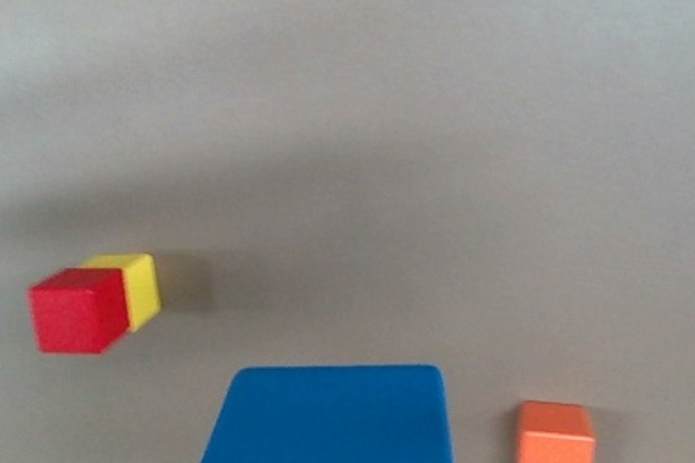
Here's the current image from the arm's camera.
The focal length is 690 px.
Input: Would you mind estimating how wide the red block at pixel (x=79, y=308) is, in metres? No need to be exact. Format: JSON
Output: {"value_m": 0.06}
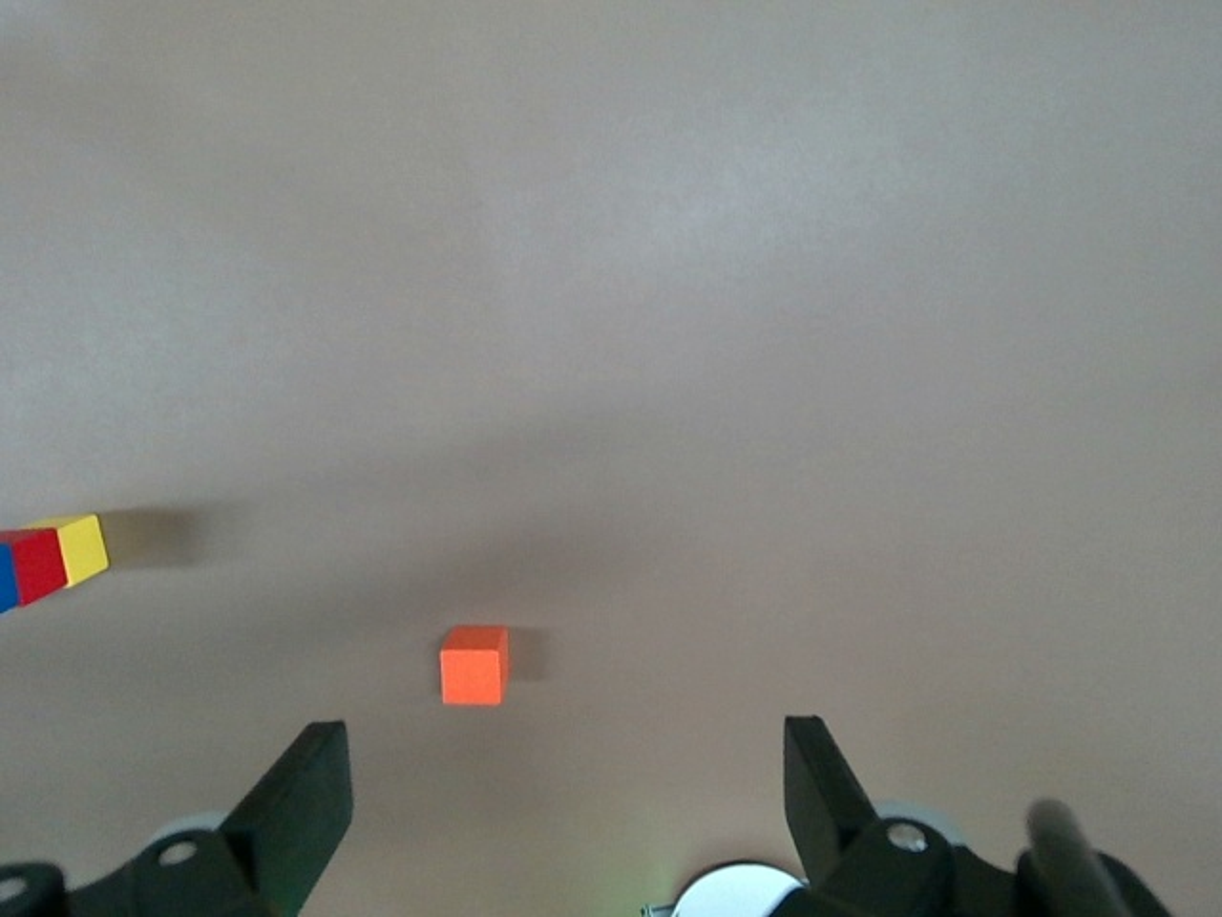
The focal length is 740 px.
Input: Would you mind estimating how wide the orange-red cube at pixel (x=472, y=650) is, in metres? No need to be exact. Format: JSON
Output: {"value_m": 0.06}
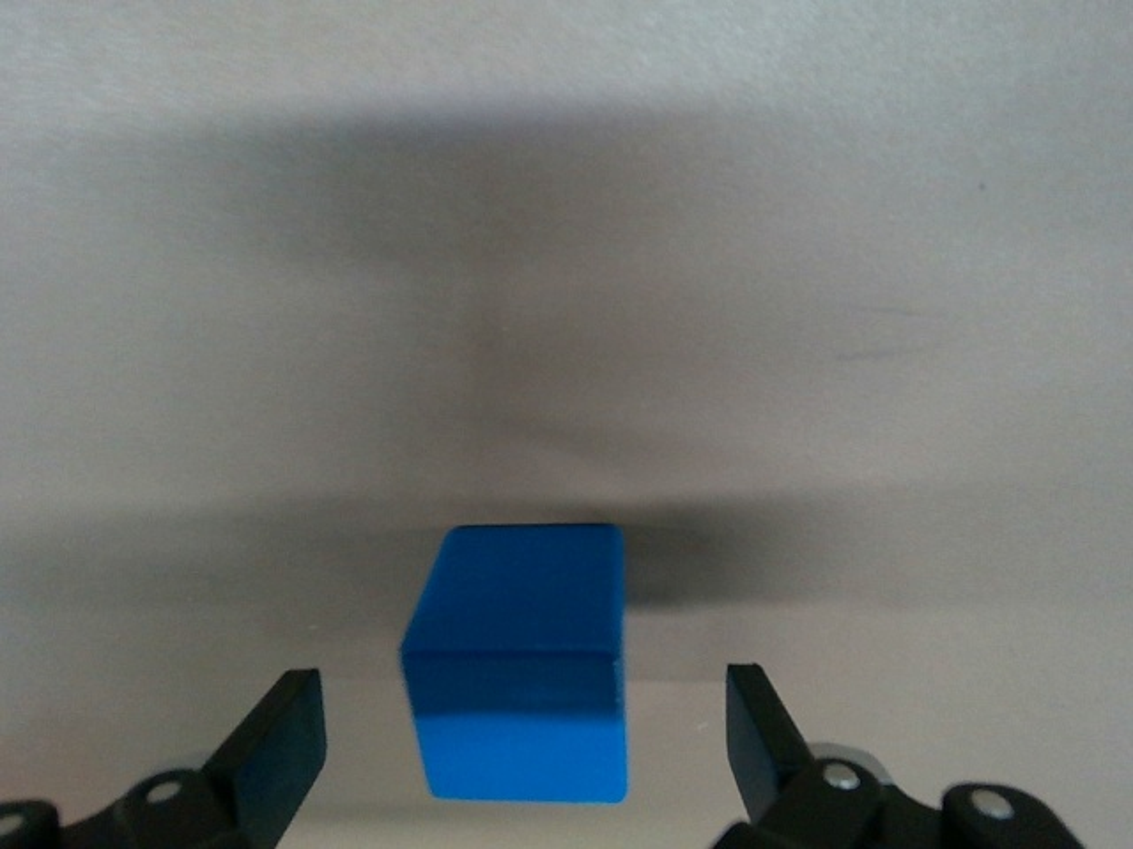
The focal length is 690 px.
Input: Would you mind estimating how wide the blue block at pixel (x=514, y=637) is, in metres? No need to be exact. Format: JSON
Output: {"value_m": 0.05}
